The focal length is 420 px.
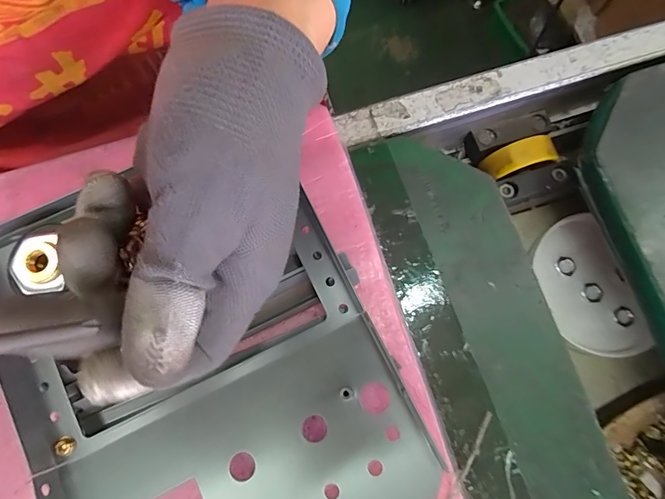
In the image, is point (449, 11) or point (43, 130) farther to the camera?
point (449, 11)

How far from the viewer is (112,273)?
0.483 ft

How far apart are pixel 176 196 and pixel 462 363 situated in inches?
6.26

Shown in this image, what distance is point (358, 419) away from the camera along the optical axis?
182 millimetres

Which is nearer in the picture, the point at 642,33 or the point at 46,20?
the point at 46,20

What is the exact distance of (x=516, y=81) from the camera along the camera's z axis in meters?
0.247

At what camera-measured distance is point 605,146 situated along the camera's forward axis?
23.7 cm

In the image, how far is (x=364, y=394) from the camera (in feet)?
0.608

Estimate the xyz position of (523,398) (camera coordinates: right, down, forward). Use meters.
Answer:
(0.093, 0.073, 0.207)

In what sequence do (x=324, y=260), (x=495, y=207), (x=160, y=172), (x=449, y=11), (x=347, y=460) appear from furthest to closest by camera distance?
(x=449, y=11)
(x=495, y=207)
(x=324, y=260)
(x=347, y=460)
(x=160, y=172)

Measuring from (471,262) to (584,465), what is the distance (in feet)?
0.360

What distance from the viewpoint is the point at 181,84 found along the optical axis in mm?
126

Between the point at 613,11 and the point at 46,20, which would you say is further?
the point at 613,11

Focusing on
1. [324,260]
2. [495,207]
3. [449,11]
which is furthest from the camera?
[449,11]

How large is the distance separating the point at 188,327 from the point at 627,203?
0.771 ft

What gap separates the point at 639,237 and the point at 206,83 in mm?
231

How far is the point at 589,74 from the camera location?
251 millimetres

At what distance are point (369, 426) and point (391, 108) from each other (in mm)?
171

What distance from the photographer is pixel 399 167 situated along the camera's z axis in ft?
0.760

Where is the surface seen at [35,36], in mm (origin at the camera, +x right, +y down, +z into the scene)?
(-130, -93, 185)

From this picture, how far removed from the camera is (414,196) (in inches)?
8.98

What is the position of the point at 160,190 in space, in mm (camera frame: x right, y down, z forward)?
(-52, -18, 127)

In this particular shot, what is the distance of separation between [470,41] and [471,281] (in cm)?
122.5
